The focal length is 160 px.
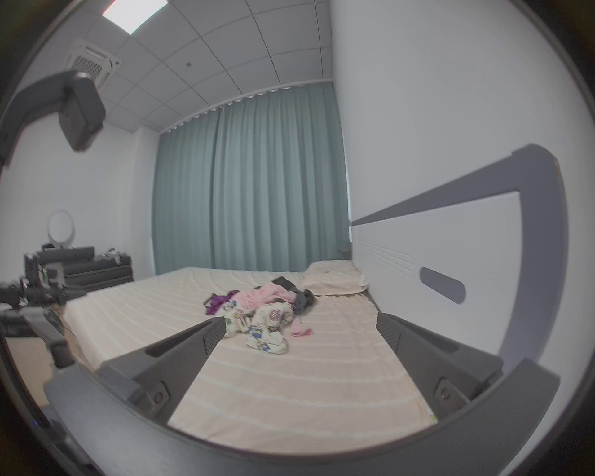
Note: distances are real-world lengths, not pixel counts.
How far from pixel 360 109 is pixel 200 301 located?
1496 millimetres

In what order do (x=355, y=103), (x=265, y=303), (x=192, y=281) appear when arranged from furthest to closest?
(x=192, y=281)
(x=355, y=103)
(x=265, y=303)

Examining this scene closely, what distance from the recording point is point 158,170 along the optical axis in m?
2.280

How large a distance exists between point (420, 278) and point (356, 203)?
3.218 ft

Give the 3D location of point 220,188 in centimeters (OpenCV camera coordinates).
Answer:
(-103.9, -67.4, 201.6)

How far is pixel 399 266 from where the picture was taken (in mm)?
471

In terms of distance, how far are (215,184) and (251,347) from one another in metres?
2.132

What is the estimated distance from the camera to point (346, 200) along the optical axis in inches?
69.70

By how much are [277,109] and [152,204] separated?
8.859 ft

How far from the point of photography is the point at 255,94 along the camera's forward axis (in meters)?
1.888

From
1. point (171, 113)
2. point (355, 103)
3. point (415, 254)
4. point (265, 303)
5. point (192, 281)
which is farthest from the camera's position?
point (171, 113)

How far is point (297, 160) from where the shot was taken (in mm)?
1820

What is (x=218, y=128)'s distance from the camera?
201.4cm

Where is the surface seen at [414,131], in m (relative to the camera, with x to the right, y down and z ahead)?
(0.307, -0.279, 0.310)

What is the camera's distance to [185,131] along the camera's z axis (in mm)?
2158

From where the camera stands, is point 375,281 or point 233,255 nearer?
point 375,281

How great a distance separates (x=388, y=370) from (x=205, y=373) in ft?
1.678

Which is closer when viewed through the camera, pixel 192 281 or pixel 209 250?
pixel 192 281

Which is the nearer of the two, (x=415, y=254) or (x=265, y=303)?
(x=415, y=254)

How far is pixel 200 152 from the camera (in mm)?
2071

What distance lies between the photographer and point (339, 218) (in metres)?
1.830

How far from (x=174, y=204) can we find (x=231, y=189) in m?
1.127

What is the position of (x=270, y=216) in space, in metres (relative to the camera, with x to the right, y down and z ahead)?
(-0.314, -0.265, 1.898)
